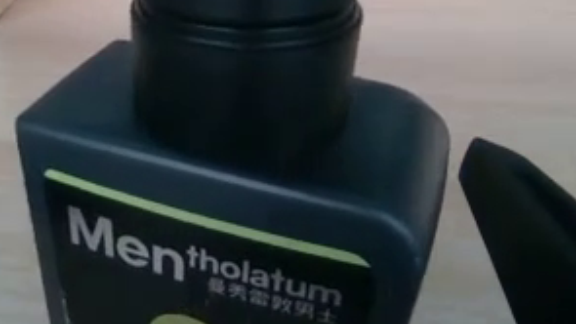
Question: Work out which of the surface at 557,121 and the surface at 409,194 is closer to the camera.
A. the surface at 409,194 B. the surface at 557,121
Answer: A

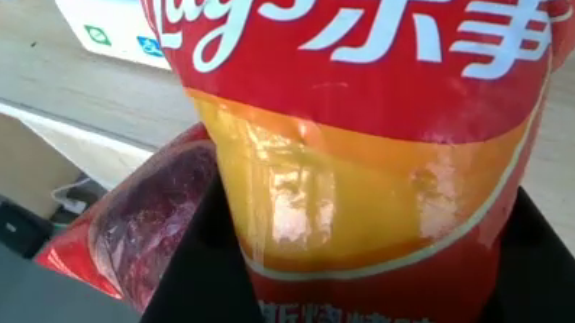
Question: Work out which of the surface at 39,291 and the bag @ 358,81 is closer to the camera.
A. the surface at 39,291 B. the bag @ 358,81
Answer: B

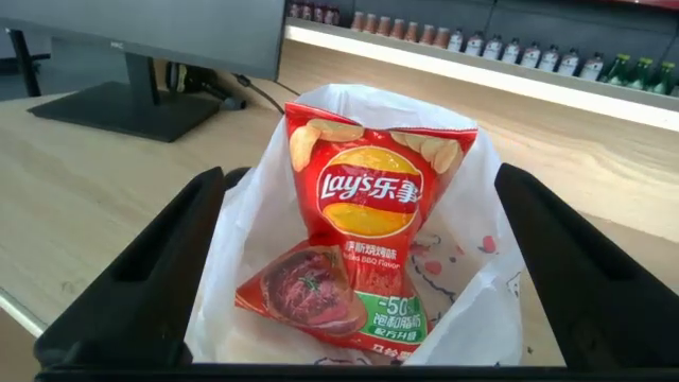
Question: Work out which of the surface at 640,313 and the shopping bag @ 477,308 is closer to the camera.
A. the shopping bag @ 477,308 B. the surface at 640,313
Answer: B

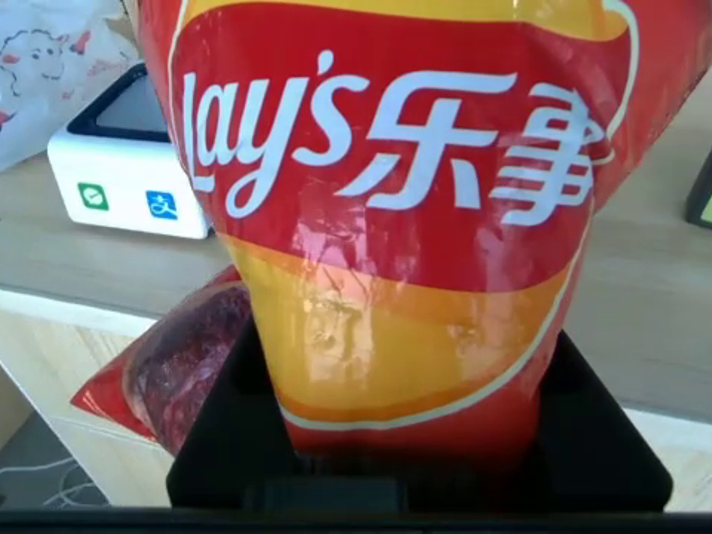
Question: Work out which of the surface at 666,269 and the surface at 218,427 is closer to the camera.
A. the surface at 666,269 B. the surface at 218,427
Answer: B

